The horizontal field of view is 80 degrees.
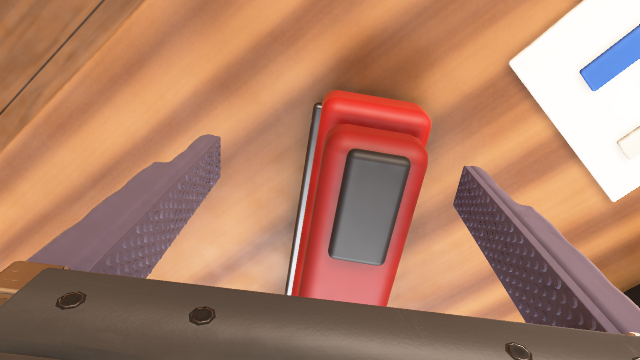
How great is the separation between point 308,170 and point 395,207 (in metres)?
0.076

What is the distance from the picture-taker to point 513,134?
0.235 m

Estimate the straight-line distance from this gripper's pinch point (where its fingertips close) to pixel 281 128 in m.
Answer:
0.054

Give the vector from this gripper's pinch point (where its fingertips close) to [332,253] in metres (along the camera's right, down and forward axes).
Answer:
(-0.004, 0.042, -0.015)

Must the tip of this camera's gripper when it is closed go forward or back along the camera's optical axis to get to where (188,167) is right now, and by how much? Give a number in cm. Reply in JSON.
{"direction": "back", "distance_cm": 4.8}

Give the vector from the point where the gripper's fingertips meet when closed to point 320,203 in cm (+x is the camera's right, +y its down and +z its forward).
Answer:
(-1.0, 1.6, -1.6)

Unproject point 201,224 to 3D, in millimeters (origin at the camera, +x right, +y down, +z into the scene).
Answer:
(-83, 31, 269)

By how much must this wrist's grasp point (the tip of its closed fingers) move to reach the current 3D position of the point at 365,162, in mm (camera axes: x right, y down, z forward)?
(10, -3, -35)

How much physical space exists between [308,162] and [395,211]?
76 mm

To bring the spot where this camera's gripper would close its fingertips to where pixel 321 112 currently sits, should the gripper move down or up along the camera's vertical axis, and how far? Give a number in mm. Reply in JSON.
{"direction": "up", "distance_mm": 31}

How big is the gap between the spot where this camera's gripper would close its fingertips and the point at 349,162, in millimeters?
34

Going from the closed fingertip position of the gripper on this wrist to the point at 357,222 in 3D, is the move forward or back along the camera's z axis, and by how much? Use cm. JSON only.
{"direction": "back", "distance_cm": 2.3}

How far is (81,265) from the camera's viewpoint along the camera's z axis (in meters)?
0.096

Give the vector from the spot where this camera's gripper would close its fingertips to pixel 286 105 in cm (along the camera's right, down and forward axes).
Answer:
(-3.1, -4.1, 2.6)

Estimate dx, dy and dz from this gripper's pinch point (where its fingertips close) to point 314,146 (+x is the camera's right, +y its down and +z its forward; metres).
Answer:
(-0.014, -0.016, 0.027)

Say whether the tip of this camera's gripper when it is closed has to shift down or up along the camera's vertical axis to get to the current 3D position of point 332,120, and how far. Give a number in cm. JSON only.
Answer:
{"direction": "up", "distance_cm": 2.6}

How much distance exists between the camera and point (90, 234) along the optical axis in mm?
107

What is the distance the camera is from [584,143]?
0.233 meters

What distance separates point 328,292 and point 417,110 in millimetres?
109

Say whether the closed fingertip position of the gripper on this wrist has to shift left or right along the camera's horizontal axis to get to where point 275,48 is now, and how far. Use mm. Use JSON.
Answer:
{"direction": "left", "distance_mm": 36}
